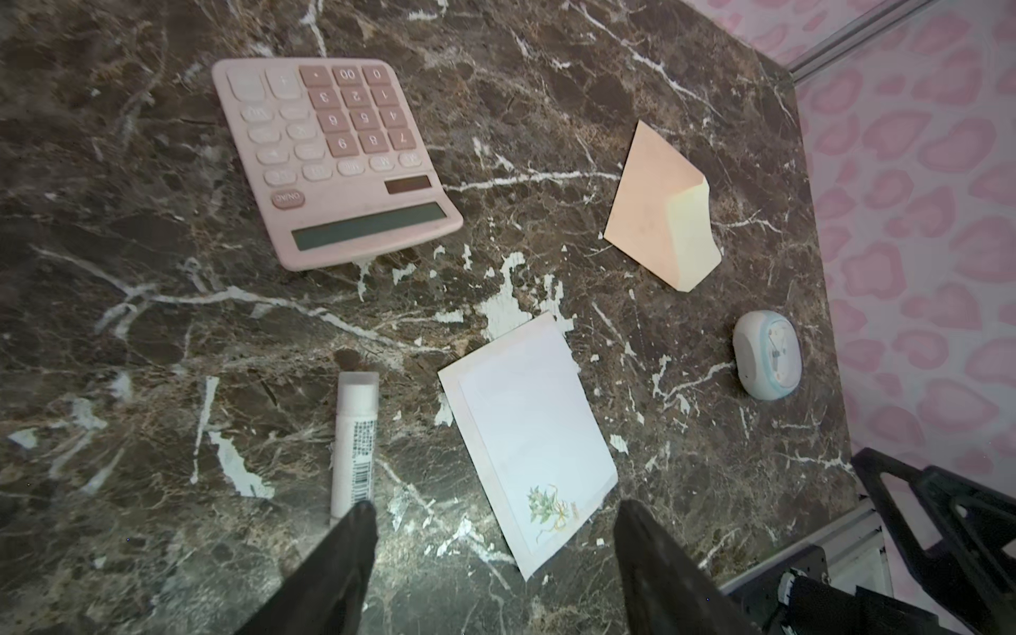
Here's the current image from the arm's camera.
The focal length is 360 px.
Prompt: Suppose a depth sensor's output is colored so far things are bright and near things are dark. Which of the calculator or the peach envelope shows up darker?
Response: the calculator

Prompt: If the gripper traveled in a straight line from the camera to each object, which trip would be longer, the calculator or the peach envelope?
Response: the peach envelope

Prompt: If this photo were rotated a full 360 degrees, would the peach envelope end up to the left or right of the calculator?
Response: right

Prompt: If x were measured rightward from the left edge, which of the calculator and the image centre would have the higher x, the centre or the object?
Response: the centre

